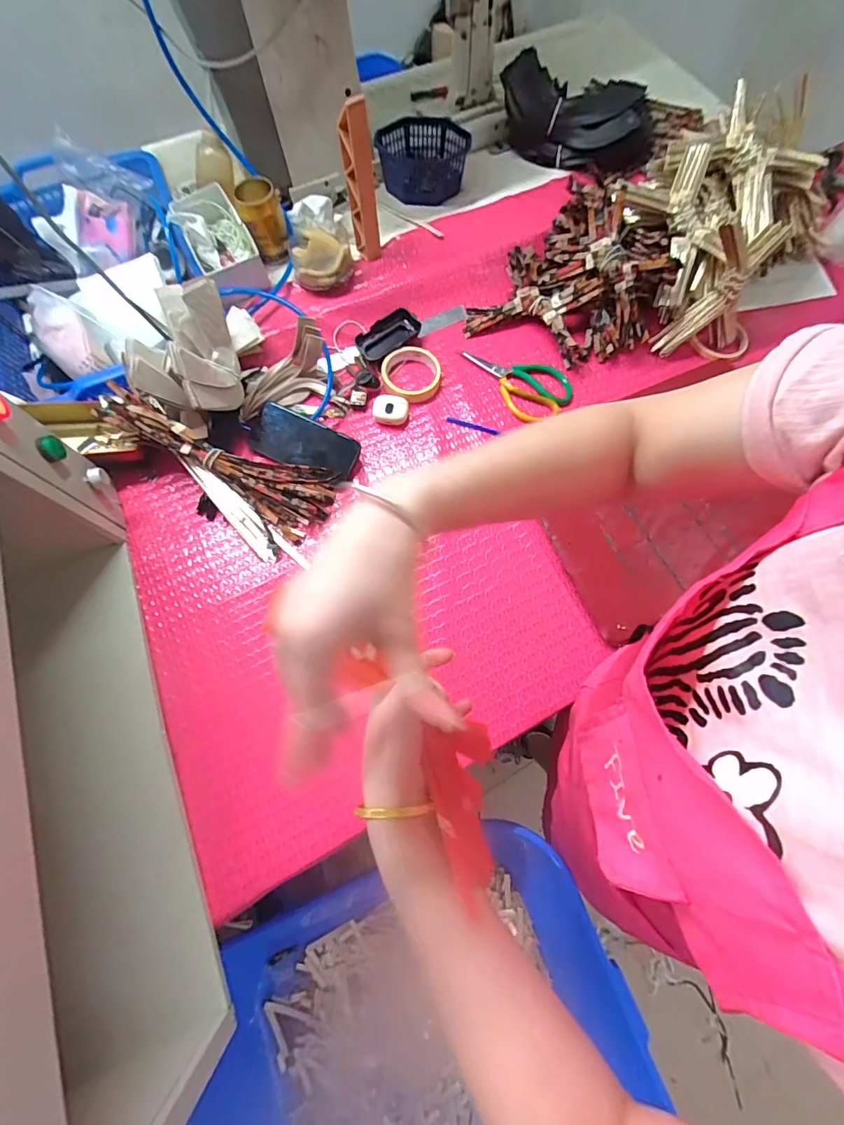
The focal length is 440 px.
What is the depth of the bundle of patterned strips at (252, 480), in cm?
59.2
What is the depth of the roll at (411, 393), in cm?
67.5
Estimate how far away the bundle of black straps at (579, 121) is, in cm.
73.5
